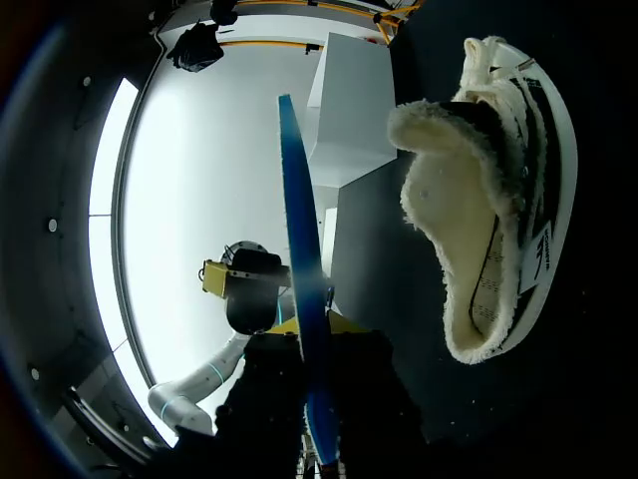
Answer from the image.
- Tell me the distance from the camera to the spot at (254,276).
- It's about 0.8 ft away.
- What's the distance to the spot at (264,68) from the camera position?
- 4.3 ft or so.
- How far are the blue underside at (299,249) and the spot at (172,297) from each other?
- About 5.9 ft apart.
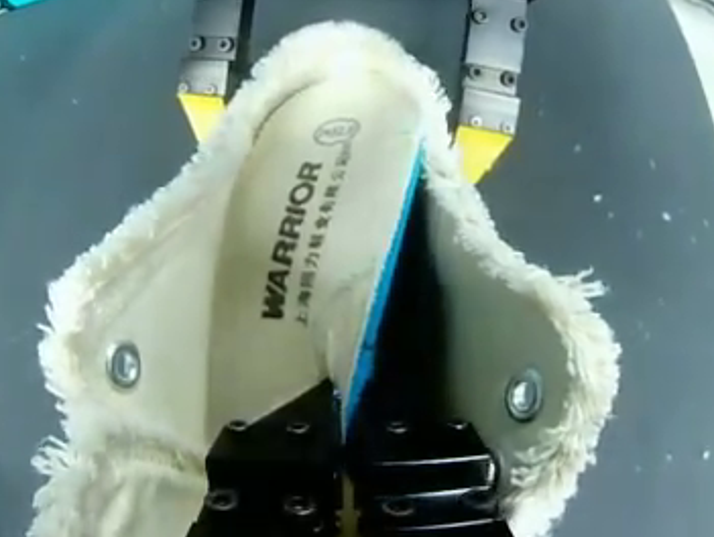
- Tell me the distance from the camera to the blue-edged white insole at (293,283).
- It's about 0.4 ft away.
- What's the distance to the spot at (340,206) from the camera position?
- 0.4 ft or so.
- How far are the blue-edged white insole at (293,283) and the spot at (558,249) from each other?
- About 0.4 ft apart.
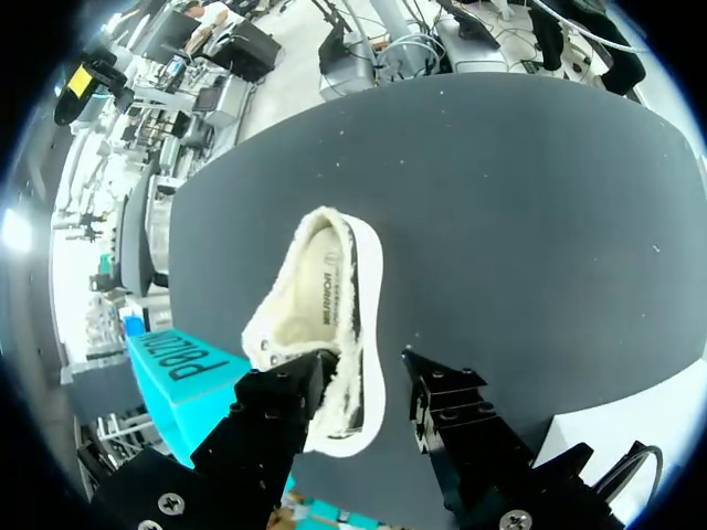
- Tell me the distance from the camera to the spot at (284,219).
- It's about 0.9 ft away.
- What's the distance to the shoe at (320,299) from the camera position?
- 0.7 ft or so.
- How far are the spot at (232,230) and the spot at (457,248) from each other?
- About 1.1 ft apart.
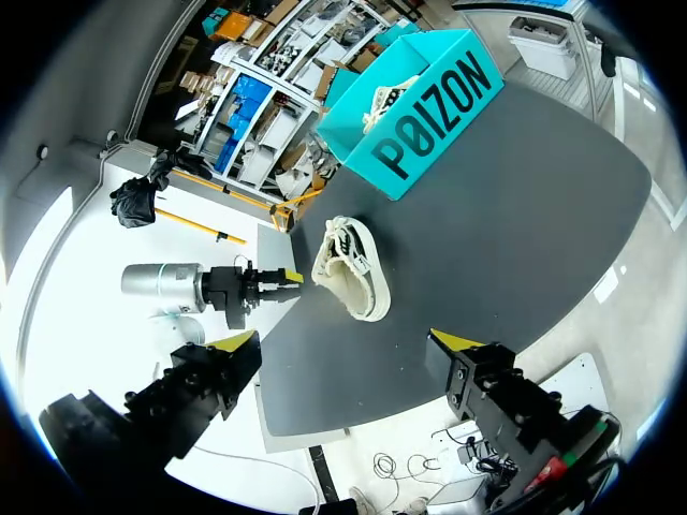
- Tell me the distance from the camera to the shoe at (348,268).
- It's about 1.4 ft away.
- What's the distance to the spot at (294,64) from the camera position?
- 4.9 ft or so.
- How far are the spot at (294,64) and the shoe at (348,268) from each other?
- About 7.0 ft apart.
